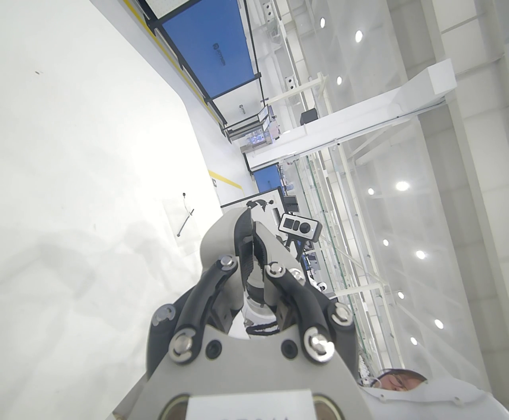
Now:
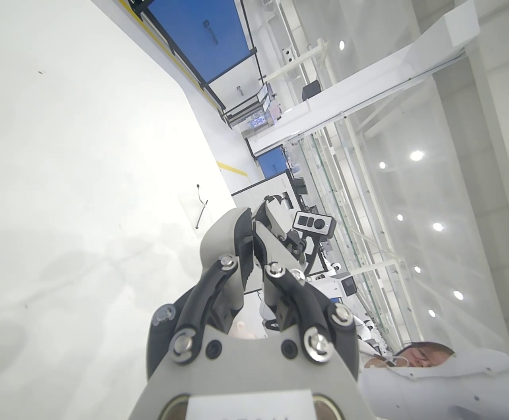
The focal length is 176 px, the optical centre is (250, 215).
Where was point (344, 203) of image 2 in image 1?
[334, 224]
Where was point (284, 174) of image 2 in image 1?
[275, 191]
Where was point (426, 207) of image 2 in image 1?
[410, 236]
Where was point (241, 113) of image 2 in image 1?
[242, 129]
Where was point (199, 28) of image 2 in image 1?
[209, 49]
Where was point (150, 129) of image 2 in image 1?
[144, 136]
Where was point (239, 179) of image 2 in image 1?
[233, 191]
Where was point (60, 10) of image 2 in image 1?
[71, 21]
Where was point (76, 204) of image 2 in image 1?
[52, 201]
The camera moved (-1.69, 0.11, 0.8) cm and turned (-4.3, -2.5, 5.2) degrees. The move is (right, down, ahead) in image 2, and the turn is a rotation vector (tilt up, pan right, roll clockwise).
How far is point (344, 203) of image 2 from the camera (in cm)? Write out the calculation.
Same point in image 1: (334, 224)
Lens distortion: small
Corrected for the turn = (334, 224) rotated by (4.3, 2.5, -5.2) degrees = (344, 203)
Shift in x = 344 − 344 = 0 px, too small to triangulate
Depth ≈ 427.2 cm
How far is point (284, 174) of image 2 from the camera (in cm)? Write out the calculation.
Same point in image 1: (275, 191)
Lens distortion: small
Corrected for the turn = (275, 191) rotated by (4.3, 2.5, -5.2) degrees = (280, 175)
Shift in x = 280 − 284 = -4 px, too small to triangulate
Depth ≈ 102.4 cm
